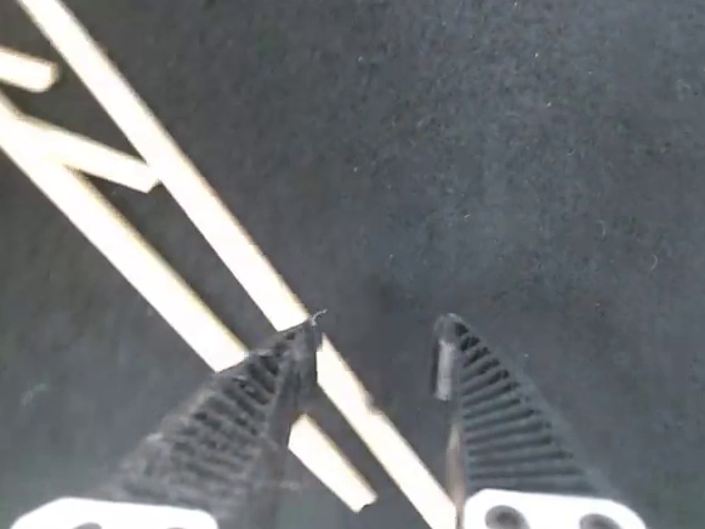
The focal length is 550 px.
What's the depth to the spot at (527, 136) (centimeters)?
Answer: Depth: 15.8 cm.
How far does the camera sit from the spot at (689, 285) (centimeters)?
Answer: 16.1 cm from the camera.
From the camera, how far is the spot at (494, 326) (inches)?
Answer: Maybe 6.2 in.
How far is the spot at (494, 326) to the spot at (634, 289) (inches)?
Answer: That's roughly 1.7 in.
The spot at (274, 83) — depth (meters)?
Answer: It's 0.153 m away.
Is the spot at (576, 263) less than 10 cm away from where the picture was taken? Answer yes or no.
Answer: No
